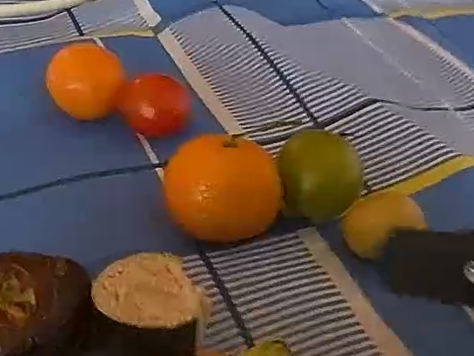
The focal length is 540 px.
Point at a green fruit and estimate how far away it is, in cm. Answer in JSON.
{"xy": [321, 173], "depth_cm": 18.0}
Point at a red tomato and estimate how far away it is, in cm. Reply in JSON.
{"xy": [153, 104], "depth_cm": 21.4}
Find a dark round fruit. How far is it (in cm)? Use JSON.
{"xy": [16, 315], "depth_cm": 13.7}
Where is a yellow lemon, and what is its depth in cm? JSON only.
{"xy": [377, 219], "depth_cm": 17.3}
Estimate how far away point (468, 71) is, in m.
0.277
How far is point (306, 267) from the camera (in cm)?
17.9
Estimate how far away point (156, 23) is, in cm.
28.4
